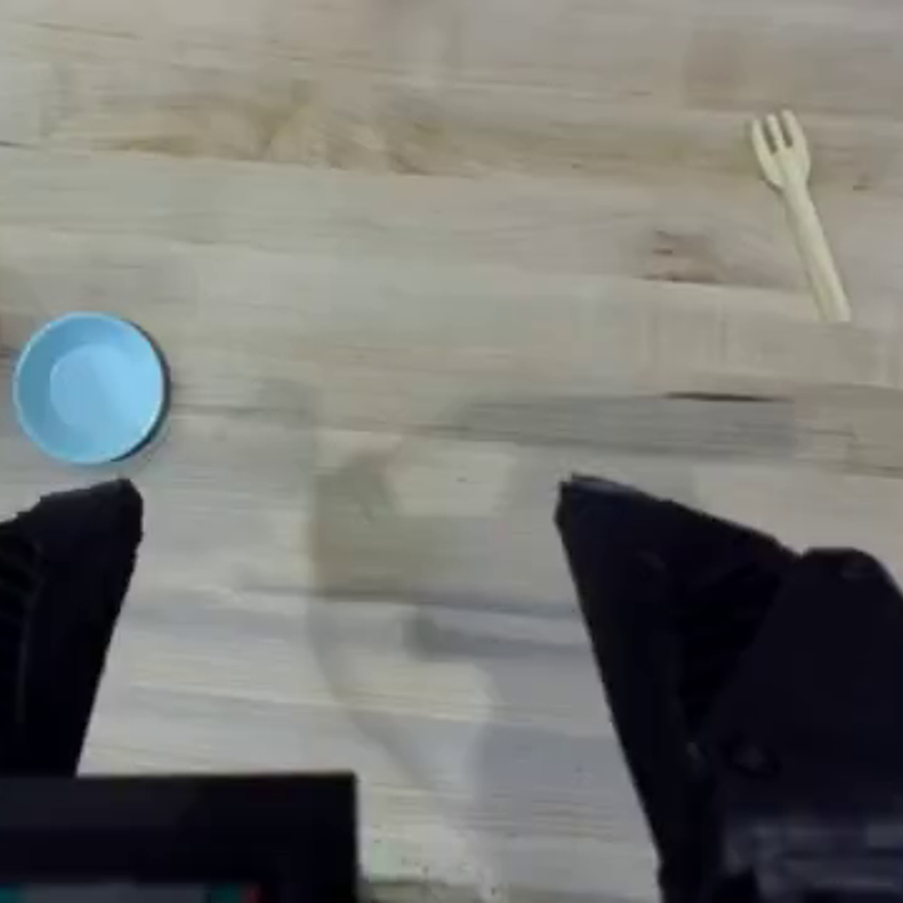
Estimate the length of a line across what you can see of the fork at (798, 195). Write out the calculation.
Actual size ≈ 11.6 cm
Edges: (768, 113), (846, 322)
Size in pixels = √((846 − 768)² + (322 − 113)²) = 223 px
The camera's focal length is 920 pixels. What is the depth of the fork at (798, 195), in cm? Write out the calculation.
Depth = focal length × actual size ÷ size in pixels = 920 × 11.6 ÷ 223 = 47.9 cm
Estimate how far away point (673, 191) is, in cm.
47.8
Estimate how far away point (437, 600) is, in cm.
47.8
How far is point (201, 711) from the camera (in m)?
0.482
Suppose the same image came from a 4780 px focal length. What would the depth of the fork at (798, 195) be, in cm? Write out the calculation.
Depth = focal length × actual size ÷ size in pixels = 4780 × 11.6 ÷ 223 = 248.6 cm
